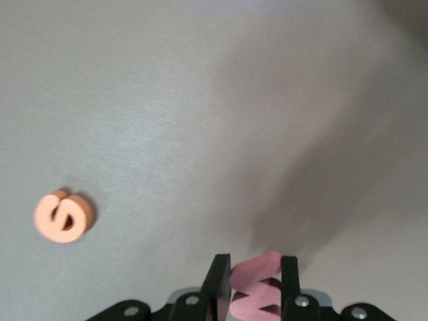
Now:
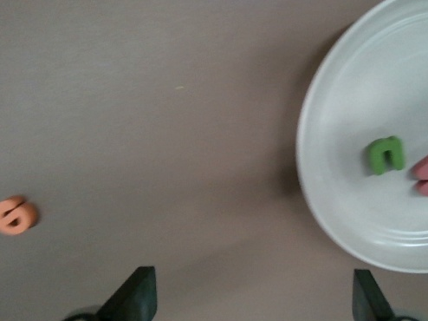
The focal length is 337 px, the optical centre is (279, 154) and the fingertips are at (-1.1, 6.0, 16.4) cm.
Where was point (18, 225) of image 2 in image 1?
[74, 224]
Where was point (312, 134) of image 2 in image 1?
out of view
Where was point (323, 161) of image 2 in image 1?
out of view
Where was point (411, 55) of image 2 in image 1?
out of view
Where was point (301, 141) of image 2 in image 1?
out of view
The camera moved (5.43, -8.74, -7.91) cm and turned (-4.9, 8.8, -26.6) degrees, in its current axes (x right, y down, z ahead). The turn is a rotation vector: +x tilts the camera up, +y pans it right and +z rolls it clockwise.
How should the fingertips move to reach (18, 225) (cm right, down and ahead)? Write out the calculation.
In image 1: (74, 224)
Lens distortion: small
With the camera's turn undone = (74, 224) rotated by (4.9, -8.8, 26.6) degrees = (-7, 79)
Parallax in y = 79 - 225 = -146 px
Pixels from centre = 79 - 154 = -75 px
Depth = (focal length * move down - pixels from centre * move ahead) / parallax = (337 * (-8.74) - (-75) * (-7.91)) / (-146) = (-2945.38 - 593.25) / (-146) = -3538.63 / (-146) = 24.2 cm
Right of the camera: about -19.0 cm
Down from the camera: about 5.2 cm
From the fingertips = (right, down, depth) - fingertips = (-19.0, 5.2, 24.2) - (-1.1, 6.0, 16.4) = (-17.9, -0.8, 7.8) cm
Between the fingers? no
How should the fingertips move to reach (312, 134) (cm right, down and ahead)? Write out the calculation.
In image 1: out of view, so can't triangulate
Depth: about 21.8 cm
Right of the camera = (x - centre x) * depth / focal length = (312 - 279) * 21.8 / 337 = 2.1 cm
Down from the camera = (y - centre y) * depth / focal length = (134 - 154) * 21.8 / 337 = -1.3 cm
From the fingertips = (right, down, depth) - fingertips = (2.1, -1.3, 21.8) - (-1.1, 6.0, 16.4) = (3.2, -7.3, 5.4) cm
Between the fingers? no
